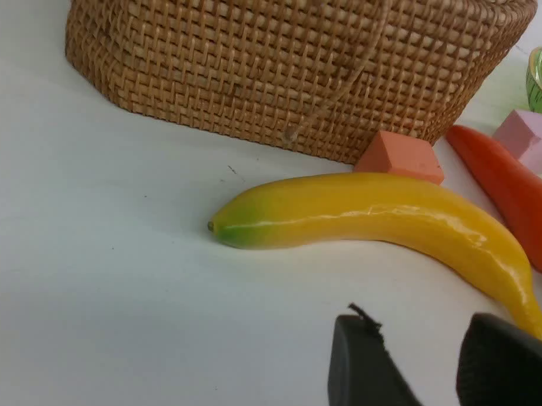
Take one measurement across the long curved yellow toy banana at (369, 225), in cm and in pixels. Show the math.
Physical span ≈ 15.9 cm
Edge pixels: (249, 189), (530, 275)
Span in pixels = sqrt((530 - 249)^2 + (275 - 189)^2) = 294 px
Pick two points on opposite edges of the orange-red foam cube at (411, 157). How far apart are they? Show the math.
Physical span ≈ 4.2 cm
Edge pixels: (365, 150), (437, 161)
Span in pixels = sqrt((437 - 365)^2 + (161 - 150)^2) = 73 px
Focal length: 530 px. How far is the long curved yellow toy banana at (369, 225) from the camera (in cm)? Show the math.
Depth = focal length * physical span / span in pixels = 530 * 15.9 / 294 = 28.7 cm
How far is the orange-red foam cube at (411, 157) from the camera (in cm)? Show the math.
Depth = focal length * physical span / span in pixels = 530 * 4.2 / 73 = 30.5 cm
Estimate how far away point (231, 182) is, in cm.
31.0
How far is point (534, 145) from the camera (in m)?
0.39
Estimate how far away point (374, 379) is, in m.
0.09
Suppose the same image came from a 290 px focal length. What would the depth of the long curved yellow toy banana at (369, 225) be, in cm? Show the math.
Depth = focal length * physical span / span in pixels = 290 * 15.9 / 294 = 15.7 cm
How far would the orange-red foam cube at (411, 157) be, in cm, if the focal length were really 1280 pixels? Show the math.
Depth = focal length * physical span / span in pixels = 1280 * 4.2 / 73 = 73.6 cm
